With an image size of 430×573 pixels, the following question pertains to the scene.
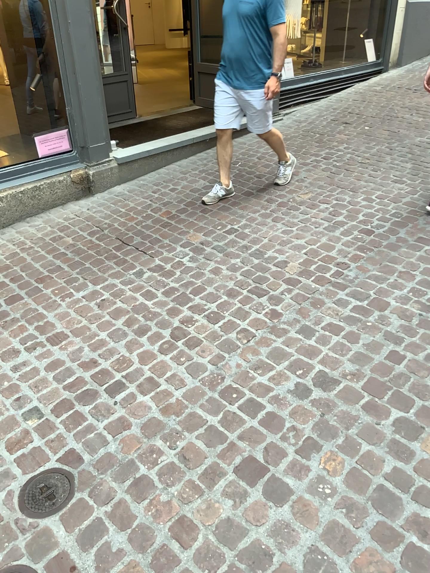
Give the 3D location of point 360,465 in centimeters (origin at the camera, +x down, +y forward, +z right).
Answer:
(66, 170, 52)

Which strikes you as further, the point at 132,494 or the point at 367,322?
the point at 367,322

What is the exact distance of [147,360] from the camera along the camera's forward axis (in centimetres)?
228

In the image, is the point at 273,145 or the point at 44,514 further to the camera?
the point at 273,145

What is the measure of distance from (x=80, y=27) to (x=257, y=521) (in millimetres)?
3365

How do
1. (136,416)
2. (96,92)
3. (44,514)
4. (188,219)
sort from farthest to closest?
(96,92)
(188,219)
(136,416)
(44,514)

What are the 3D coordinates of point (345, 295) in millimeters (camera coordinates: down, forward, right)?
(82, 2578, 709)

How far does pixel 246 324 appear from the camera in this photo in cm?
244

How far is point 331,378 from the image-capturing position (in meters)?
2.08

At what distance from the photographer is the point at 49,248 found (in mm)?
3252

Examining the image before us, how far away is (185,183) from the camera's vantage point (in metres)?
4.03

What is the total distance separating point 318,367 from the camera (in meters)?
2.15

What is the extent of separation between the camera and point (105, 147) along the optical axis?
3980mm

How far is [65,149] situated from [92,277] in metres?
1.45

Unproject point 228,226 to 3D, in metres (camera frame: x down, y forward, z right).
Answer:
(-0.38, 3.35, 0.10)

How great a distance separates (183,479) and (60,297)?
1429 millimetres

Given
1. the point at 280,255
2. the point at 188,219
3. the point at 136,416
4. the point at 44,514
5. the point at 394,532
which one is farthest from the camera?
the point at 188,219

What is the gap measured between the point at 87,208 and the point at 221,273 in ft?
4.77

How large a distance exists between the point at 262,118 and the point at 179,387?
2.21 m

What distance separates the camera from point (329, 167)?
4.11 meters

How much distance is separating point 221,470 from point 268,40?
9.03ft

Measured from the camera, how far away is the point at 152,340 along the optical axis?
2.40 meters

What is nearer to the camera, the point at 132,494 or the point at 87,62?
the point at 132,494
